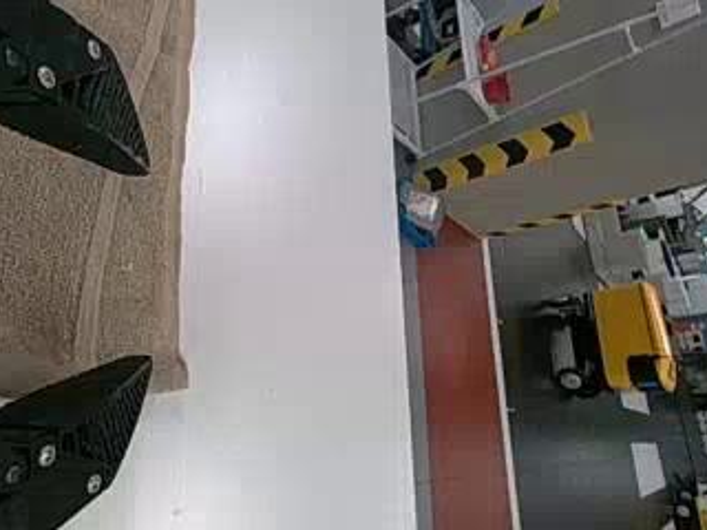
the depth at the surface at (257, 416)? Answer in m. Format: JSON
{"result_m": 0.274}

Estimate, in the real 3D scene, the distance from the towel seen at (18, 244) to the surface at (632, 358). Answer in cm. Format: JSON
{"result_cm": 383.1}

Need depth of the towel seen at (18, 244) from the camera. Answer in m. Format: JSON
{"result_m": 0.185}

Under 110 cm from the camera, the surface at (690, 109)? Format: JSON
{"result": false}

